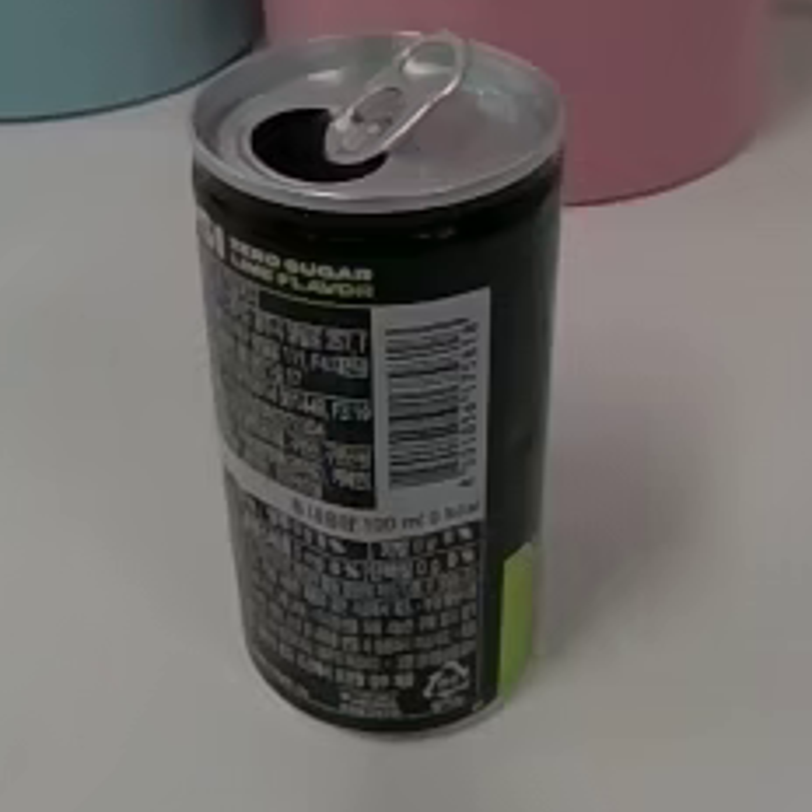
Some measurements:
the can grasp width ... 1.9 inches
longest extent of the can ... 4.4 inches
